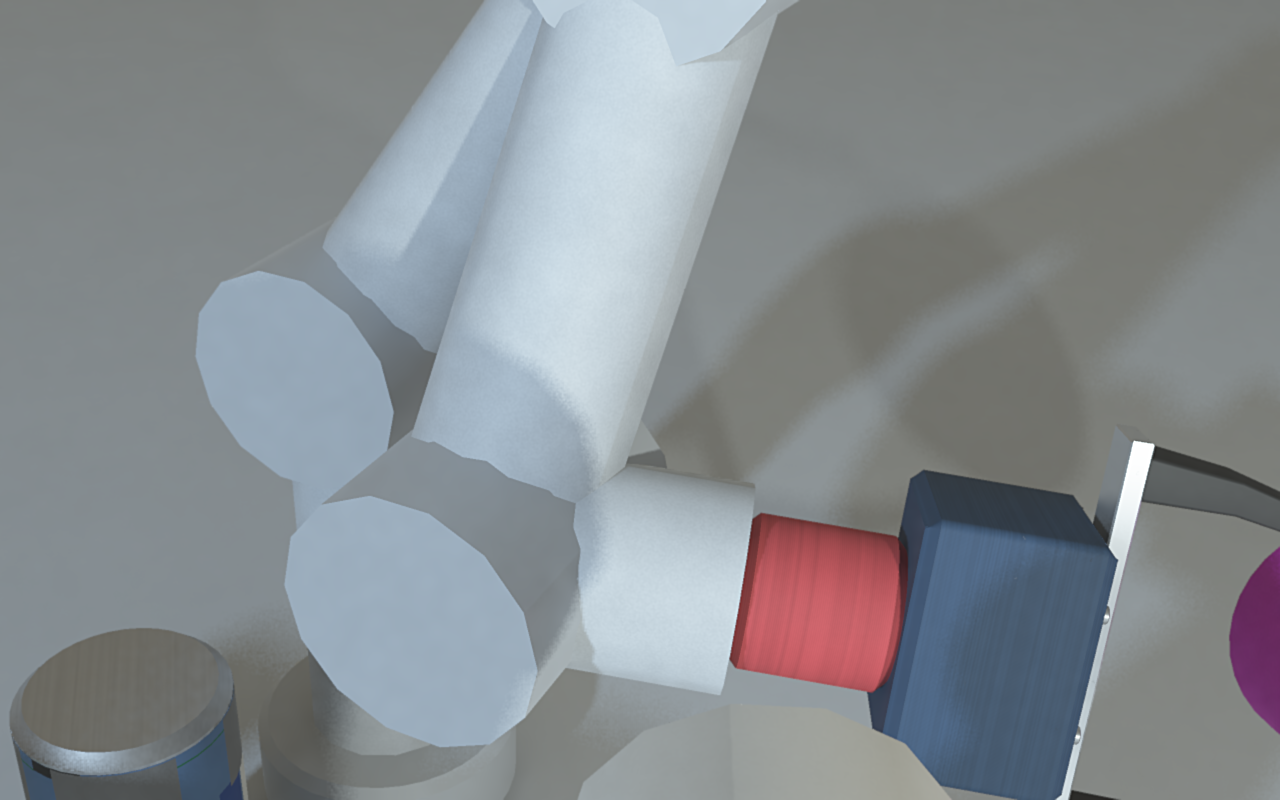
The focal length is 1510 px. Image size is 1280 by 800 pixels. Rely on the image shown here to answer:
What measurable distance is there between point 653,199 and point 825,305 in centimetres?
63.1

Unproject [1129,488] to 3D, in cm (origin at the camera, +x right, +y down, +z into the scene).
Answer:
(12.6, 2.3, 38.9)

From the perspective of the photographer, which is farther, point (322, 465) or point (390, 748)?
point (390, 748)

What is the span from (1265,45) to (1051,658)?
54.54 inches

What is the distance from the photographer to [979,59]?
149.6 centimetres

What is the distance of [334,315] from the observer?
17.97 inches

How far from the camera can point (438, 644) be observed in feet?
1.258

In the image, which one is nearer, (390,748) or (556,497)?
(556,497)

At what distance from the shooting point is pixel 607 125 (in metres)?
0.372

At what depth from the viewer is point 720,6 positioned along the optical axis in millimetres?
359

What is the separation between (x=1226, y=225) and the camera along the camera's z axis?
1.144 metres

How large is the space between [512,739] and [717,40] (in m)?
0.323

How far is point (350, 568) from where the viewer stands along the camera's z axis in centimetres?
38.5

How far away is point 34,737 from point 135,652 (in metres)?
0.043

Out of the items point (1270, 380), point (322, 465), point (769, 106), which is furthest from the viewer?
point (769, 106)

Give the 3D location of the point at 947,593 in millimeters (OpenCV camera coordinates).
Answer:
(78, 49, 383)

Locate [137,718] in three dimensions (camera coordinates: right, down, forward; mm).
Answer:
(-151, 95, 452)

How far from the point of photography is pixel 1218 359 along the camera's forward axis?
950 millimetres

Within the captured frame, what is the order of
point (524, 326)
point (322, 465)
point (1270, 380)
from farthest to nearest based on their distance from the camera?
point (1270, 380)
point (322, 465)
point (524, 326)

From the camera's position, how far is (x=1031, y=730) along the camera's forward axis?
390mm

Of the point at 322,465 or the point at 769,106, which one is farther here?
the point at 769,106

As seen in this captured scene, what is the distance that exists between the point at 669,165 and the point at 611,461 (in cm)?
7.9

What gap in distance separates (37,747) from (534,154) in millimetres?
231
